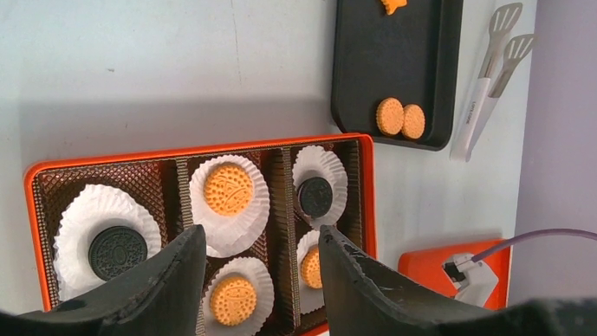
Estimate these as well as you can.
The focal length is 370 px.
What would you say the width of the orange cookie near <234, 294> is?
about 1.9 inches

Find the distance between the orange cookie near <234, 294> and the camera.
about 14.4 inches

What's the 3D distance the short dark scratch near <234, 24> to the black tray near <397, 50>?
about 9.8 inches

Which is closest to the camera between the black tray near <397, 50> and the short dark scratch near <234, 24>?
the short dark scratch

